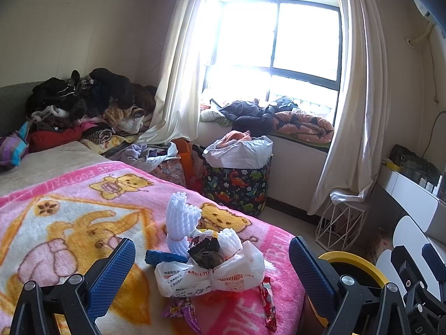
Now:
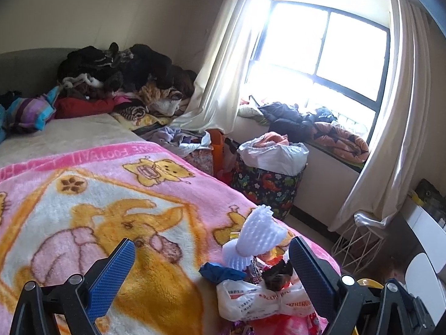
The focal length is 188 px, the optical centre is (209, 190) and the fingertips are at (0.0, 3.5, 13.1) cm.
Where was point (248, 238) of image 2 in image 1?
[169, 223]
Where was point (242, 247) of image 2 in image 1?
[170, 233]
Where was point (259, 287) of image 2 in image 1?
[192, 266]
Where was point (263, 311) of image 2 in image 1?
[195, 287]
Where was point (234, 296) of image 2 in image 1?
[168, 275]
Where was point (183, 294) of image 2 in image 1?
[133, 281]
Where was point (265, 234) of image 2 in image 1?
[178, 216]
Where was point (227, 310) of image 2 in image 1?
[162, 288]
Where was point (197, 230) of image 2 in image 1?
[149, 228]
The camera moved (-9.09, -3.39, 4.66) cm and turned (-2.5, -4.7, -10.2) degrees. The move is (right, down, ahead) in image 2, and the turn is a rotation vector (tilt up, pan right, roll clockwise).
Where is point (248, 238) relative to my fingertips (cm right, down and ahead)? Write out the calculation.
In image 1: (169, 223)
Lens distortion: small
Without the rotation = (169, 223) rotated by (2.5, 4.7, 10.2) degrees = (181, 208)
Parallax in x = 181 - 248 = -67 px
Pixels from centre = 181 - 209 = -28 px
Depth = (focal length × move right - pixels from centre × move ahead) / parallax = (188 × (-9.09) - (-28) × 4.66) / (-67) = (-1708.92 - (-130.48)) / (-67) = -1578.44 / (-67) = 23.6 cm
Right of the camera ≈ 5.1 cm
Down from the camera ≈ 6.3 cm
Offset = (right, down, depth) - fingertips = (5.1, 6.3, 23.6) - (0.0, 3.5, 13.1) = (5.1, 2.8, 10.5) cm
Is that point where the fingertips would close? no
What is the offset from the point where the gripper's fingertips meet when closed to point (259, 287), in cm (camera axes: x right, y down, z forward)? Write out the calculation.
In image 1: (192, 266)
Lens distortion: too large to triangulate
Depth by eye ≈ 22.1 cm
Right of the camera ≈ 6.8 cm
Down from the camera ≈ 13.1 cm
Offset = (right, down, depth) - fingertips = (6.8, 13.1, 22.1) - (0.0, 3.5, 13.1) = (6.8, 9.6, 9.0) cm
Is that point where the fingertips would close? no
